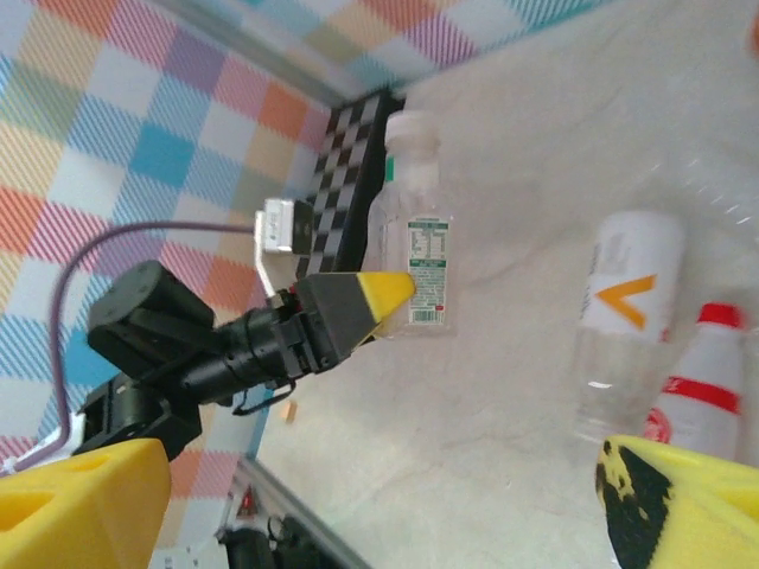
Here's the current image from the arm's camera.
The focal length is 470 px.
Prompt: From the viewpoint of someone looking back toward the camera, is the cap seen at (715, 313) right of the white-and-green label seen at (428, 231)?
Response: no

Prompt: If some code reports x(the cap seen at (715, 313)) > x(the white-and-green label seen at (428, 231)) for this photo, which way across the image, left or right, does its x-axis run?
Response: right

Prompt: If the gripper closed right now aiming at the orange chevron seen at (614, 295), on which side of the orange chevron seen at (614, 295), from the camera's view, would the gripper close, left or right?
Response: left

